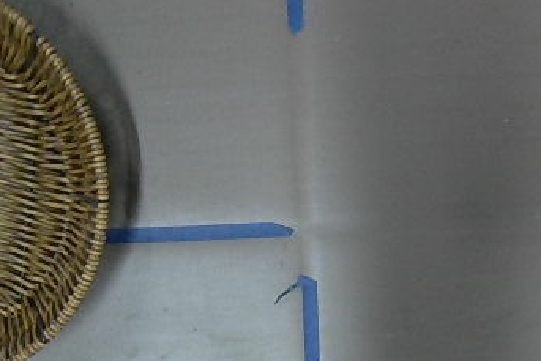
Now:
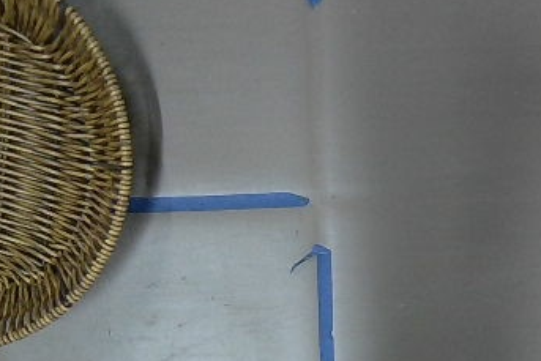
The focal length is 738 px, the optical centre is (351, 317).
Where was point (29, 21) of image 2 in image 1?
[0, 50]
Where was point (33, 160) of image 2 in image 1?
[8, 190]
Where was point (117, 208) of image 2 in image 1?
[94, 243]
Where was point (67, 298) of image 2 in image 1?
[43, 334]
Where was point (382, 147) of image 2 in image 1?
[368, 176]
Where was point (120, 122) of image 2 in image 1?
[96, 154]
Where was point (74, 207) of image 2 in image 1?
[51, 238]
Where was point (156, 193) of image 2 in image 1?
[136, 223]
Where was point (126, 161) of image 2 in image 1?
[103, 195]
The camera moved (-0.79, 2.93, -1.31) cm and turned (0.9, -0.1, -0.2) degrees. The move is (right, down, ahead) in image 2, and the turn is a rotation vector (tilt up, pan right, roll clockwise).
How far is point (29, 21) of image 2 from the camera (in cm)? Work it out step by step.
Same point in image 1: (0, 50)
Lens distortion: small
Without the rotation = (0, 50) rotated by (-0.9, 0.1, 0.2) degrees = (4, 62)
Shift in y = 62 - 21 = 41 px
Pixels from centre = 62 - 317 = -255 px
Depth = (focal length * move down - pixels from centre * move ahead) / shift = (738 * 2.93 - (-255) * (-1.31)) / 41 = (2162.34 - 334.05) / 41 = 1828.29 / 41 = 44.6 cm
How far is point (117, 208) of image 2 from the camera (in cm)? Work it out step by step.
Same point in image 1: (94, 243)
Lens distortion: small
Without the rotation = (94, 243) rotated by (-0.9, 0.1, 0.2) degrees = (96, 254)
Shift in y = 254 - 208 = 46 px
Pixels from centre = 254 - 317 = -63 px
Depth = (focal length * move down - pixels from centre * move ahead) / shift = (738 * 2.93 - (-63) * (-1.31)) / 46 = (2162.34 - 82.53) / 46 = 2079.81 / 46 = 45.2 cm
